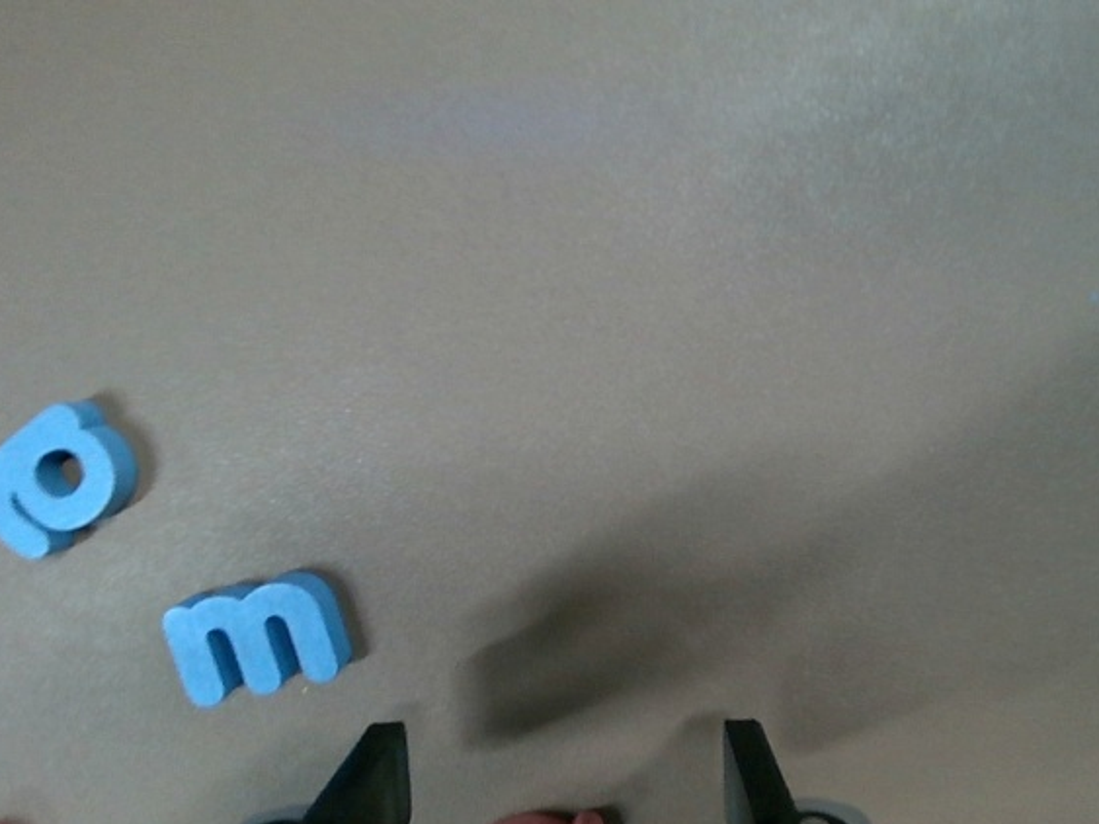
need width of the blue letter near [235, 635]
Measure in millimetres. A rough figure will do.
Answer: 24 mm
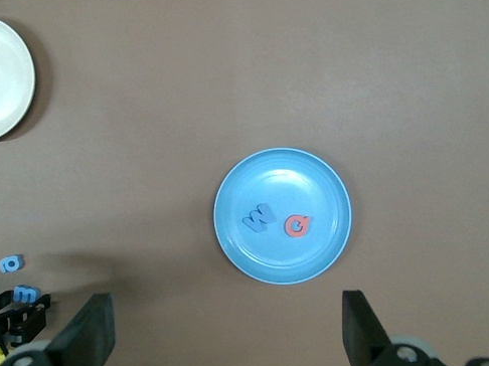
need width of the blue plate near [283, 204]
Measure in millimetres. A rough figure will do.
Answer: 197 mm
